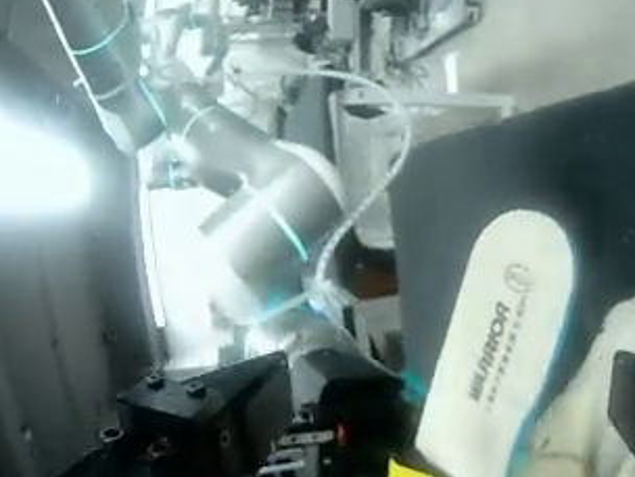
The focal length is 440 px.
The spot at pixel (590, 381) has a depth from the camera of 26 centimeters.
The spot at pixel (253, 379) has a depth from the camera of 10 centimeters.
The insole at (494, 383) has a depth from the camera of 18 centimeters.
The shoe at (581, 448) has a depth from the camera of 27 centimeters.
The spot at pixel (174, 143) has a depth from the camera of 57 centimeters.
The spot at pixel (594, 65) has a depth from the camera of 103 centimeters.
